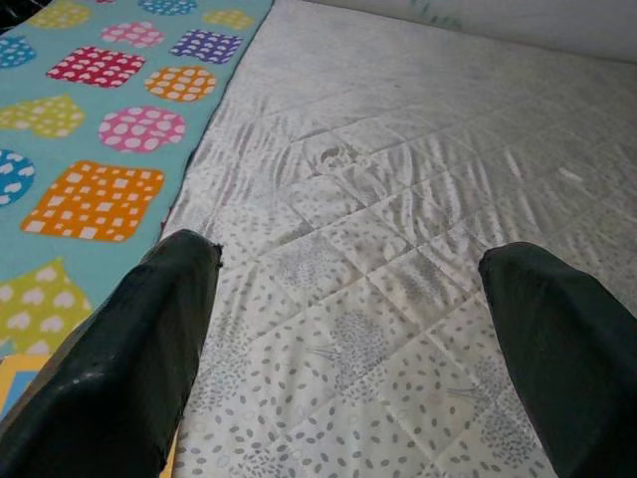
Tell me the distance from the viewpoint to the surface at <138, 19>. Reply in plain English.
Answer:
About 90.6 centimetres.
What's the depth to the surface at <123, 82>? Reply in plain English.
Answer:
73.2 centimetres, roughly.
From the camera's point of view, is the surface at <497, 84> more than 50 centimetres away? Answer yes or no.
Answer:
Yes
